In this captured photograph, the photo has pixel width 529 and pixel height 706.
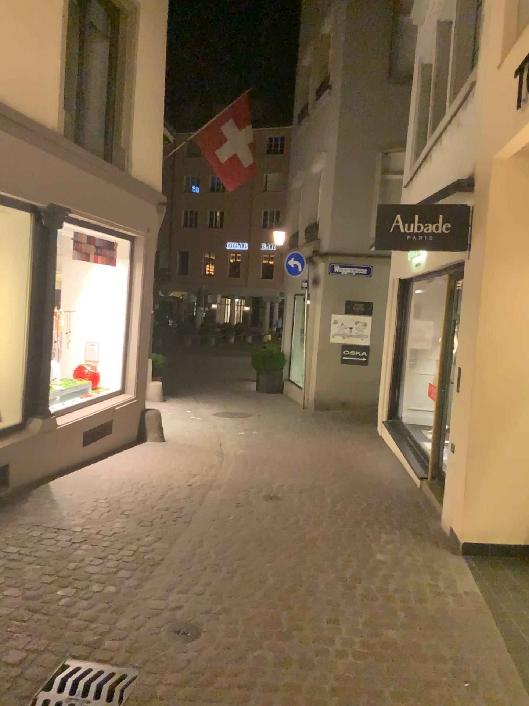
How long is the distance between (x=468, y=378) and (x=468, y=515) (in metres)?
1.02

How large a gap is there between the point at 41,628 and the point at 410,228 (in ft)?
12.4

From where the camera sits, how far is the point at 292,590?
11.6ft

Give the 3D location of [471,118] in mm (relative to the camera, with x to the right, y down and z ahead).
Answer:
(1491, -1626, 4211)

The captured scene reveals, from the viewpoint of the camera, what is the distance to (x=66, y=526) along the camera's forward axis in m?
4.30

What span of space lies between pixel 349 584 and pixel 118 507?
2.10 metres

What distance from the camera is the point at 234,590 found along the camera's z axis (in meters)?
3.50

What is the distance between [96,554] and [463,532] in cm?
263

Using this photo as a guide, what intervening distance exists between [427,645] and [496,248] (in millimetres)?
2607

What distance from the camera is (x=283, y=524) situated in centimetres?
473

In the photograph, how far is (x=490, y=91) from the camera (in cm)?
393

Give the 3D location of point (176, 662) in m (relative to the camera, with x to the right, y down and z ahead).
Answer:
(-0.41, 1.48, 2.75)

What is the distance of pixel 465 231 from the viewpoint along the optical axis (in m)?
4.58

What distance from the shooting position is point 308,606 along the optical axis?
132 inches

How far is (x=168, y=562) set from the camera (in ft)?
12.6

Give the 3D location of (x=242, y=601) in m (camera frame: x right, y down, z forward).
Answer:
(-0.12, 1.47, 3.37)

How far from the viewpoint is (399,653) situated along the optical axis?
291cm
